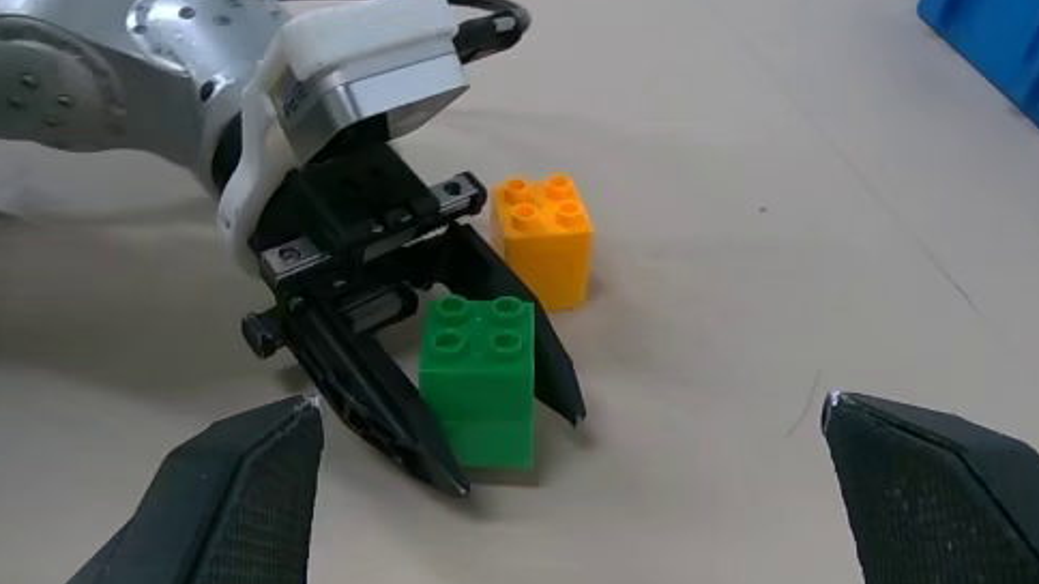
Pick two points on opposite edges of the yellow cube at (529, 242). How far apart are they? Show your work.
True span ~ 3.0 cm
Opposite edges: (494, 242), (593, 242)
Apparent span = 593 - 494 = 99 px
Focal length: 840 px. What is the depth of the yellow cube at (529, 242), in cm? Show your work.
Distance = focal length * true span / apparent span = 840 * 3.0 / 99 = 25.5 cm
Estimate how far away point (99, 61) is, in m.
0.232
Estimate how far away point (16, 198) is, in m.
0.319
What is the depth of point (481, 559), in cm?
20.9
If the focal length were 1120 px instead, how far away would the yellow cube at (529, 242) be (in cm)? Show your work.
Distance = focal length * true span / apparent span = 1120 * 3.0 / 99 = 33.9 cm
